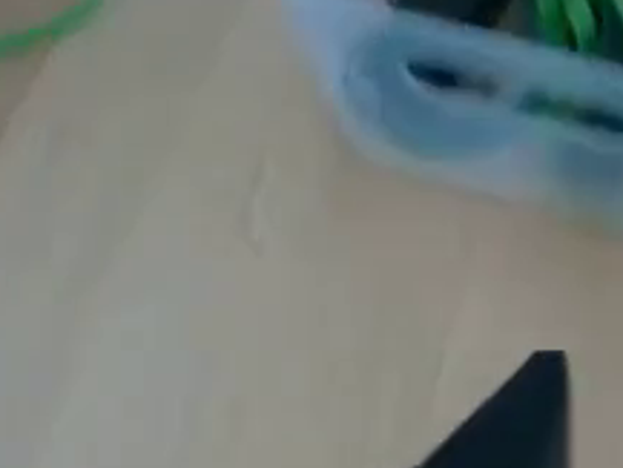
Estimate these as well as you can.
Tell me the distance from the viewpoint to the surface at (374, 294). 257 millimeters
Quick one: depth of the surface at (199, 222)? 273 millimeters
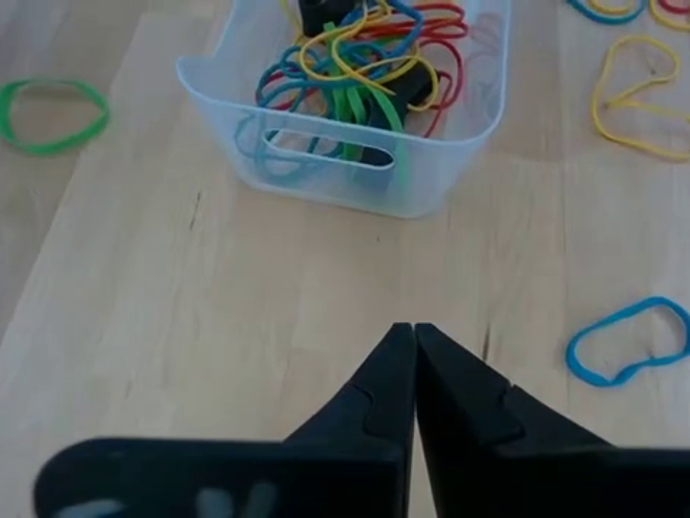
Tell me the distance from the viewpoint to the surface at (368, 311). 240 millimeters
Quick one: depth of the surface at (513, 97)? 297 millimeters
